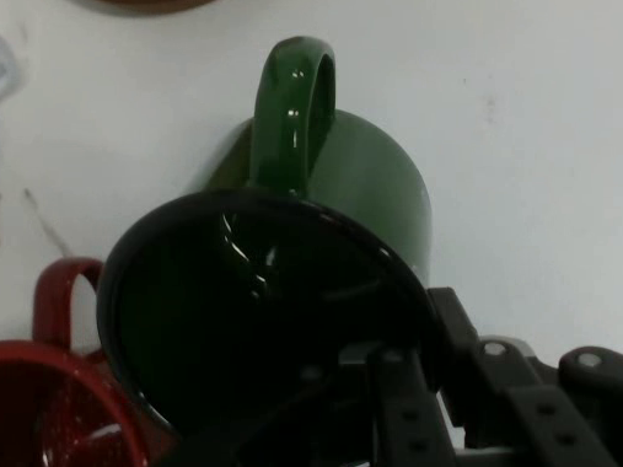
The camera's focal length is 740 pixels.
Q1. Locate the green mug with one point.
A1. <360, 186>

